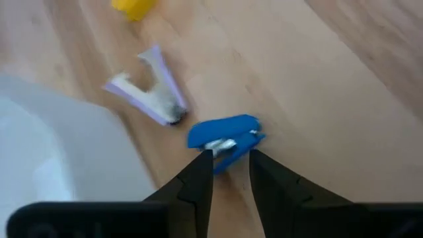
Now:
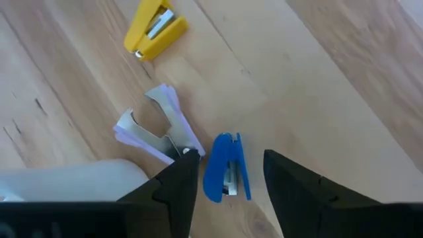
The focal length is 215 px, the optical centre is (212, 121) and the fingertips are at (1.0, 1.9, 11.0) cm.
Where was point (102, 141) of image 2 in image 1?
[95, 94]
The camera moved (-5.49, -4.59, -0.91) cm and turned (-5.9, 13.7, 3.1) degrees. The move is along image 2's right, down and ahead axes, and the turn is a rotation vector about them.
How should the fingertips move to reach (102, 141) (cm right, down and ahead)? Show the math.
In image 1: (95, 94)
Lens distortion: small
With the camera's turn undone = (95, 94) rotated by (5.9, -13.7, -3.1) degrees = (11, 73)
Parallax in x = 11 − 102 = -91 px
Pixels from centre = 11 − 212 = -201 px
Depth = (focal length × move right − pixels from centre × move ahead) / parallax = (215 × (-5.49) − (-201) × (-0.91)) / (-91) = (-1180.35 − 182.91) / (-91) = -1363.26 / (-91) = 15.0 cm
Right of the camera = (x − centre x) × depth / focal length = (102 − 212) × 15.0 / 215 = -7.7 cm
Down from the camera = (y − centre y) × depth / focal length = (141 − 121) × 15.0 / 215 = 1.4 cm
From the fingertips = (right, down, depth) − fingertips = (-7.7, 1.4, 15.0) − (1.0, 1.9, 11.0) = (-8.7, -0.5, 4.0) cm
Would the fingertips close on that exact spot? no
